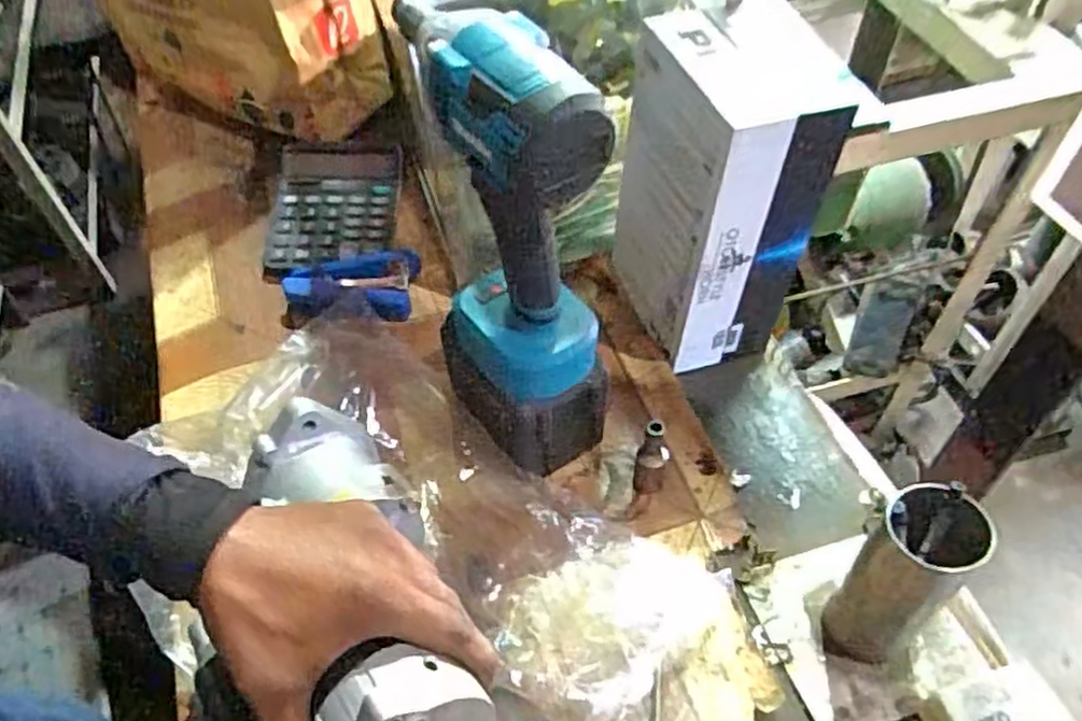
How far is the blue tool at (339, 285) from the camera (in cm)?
67.0
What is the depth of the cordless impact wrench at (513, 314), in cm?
45.9
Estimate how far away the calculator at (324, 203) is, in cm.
72.0
